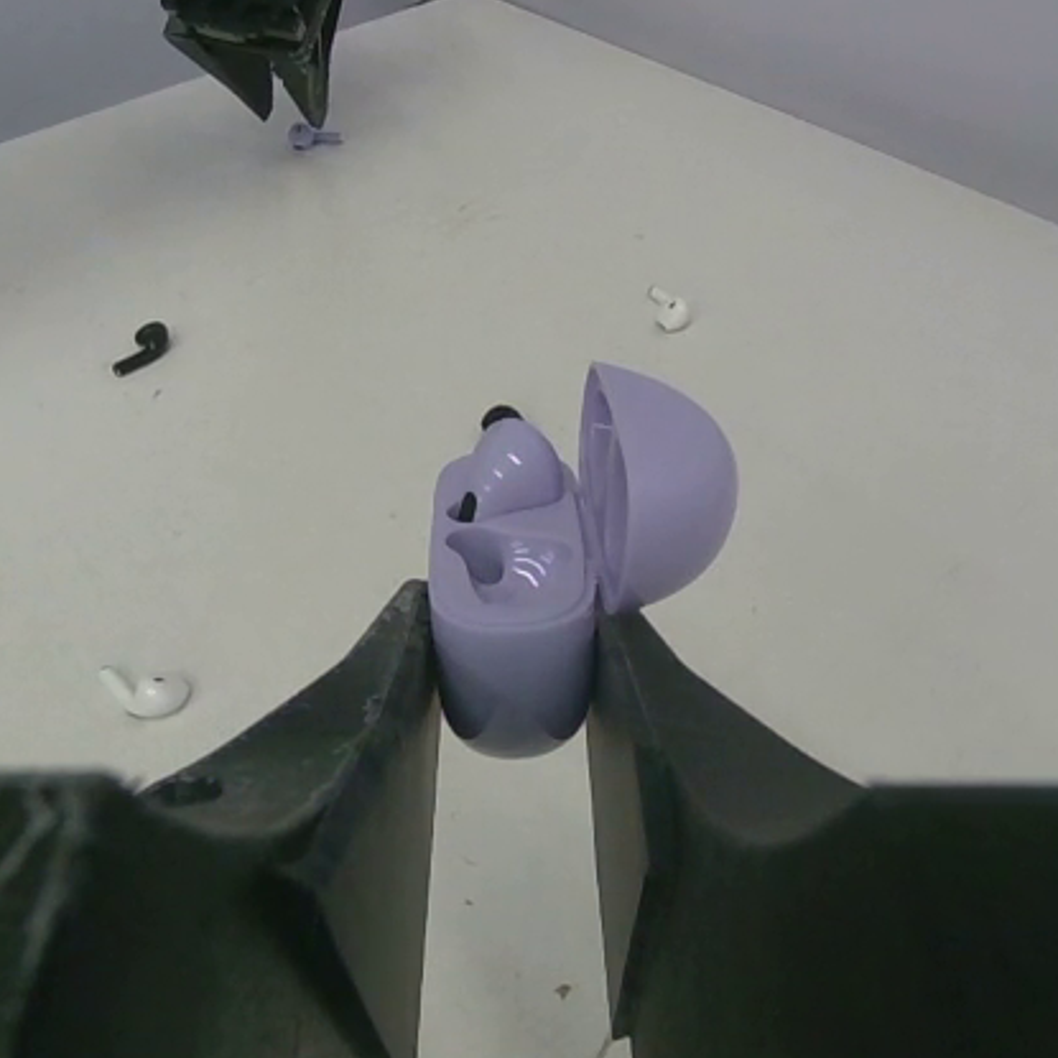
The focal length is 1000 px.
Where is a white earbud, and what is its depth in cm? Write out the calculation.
Pixel: (156, 697)
Opposite edges: (111, 692), (187, 698)
Apparent span = √((187 - 111)² + (698 - 692)²) = 76 px
Physical span ≈ 2.6 cm
Distance = focal length × physical span / apparent span = 1000 × 2.6 / 76 = 34.2 cm
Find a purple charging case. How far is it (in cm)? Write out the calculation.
Pixel: (615, 539)
Opposite edges: (441, 685), (677, 391)
Apparent span = √((677 - 441)² + (685 - 391)²) = 377 px
Physical span ≈ 4.7 cm
Distance = focal length × physical span / apparent span = 1000 × 4.7 / 377 = 12.5 cm
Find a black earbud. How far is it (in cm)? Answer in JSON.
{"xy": [151, 340], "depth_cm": 45.4}
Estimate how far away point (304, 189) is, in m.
0.566
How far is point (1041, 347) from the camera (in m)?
0.457
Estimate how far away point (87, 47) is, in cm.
70.1
